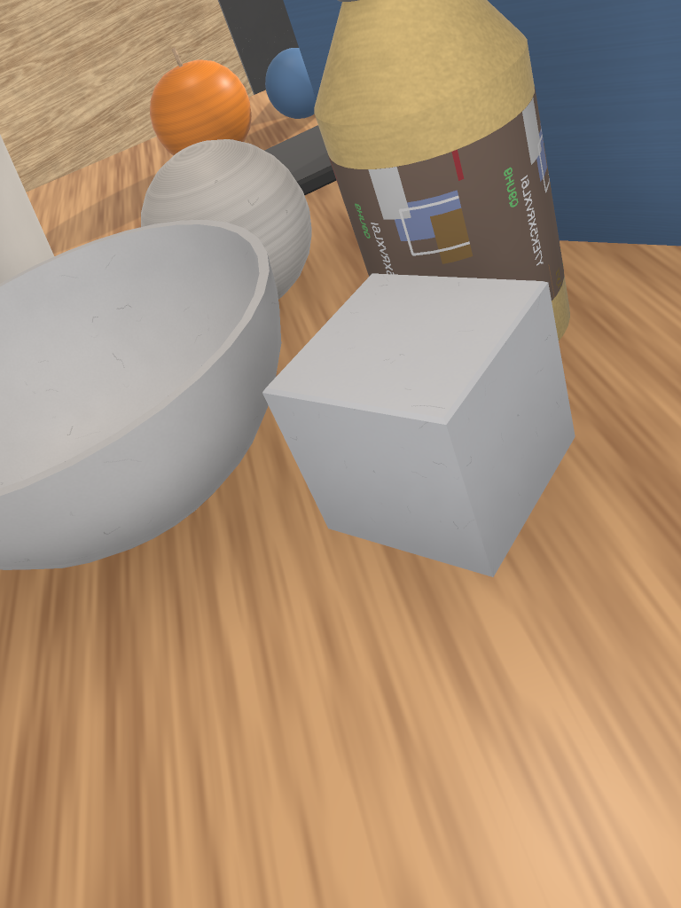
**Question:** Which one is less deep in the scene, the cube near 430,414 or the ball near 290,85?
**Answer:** The cube.

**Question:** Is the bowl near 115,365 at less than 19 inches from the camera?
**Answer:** Yes.

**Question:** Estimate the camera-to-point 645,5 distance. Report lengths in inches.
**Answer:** 8.7 inches.

